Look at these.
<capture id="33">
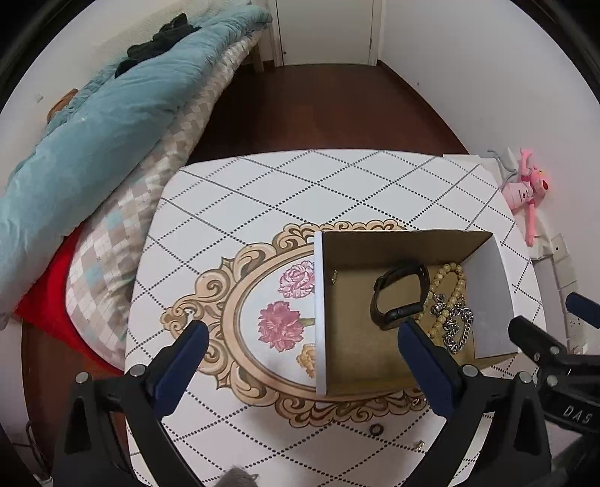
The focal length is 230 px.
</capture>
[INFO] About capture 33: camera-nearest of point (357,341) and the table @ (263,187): point (357,341)
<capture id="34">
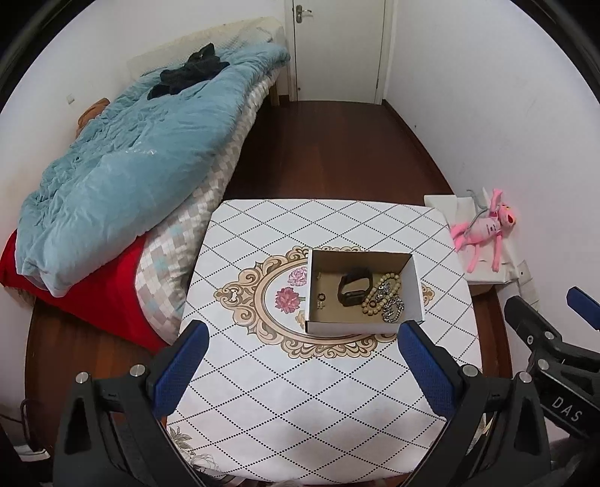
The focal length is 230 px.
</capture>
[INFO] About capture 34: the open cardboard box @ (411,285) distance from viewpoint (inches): 13.9
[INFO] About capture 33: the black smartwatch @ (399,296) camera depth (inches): 8.5
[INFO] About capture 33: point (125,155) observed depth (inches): 10.5
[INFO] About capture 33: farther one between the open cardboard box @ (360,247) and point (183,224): point (183,224)
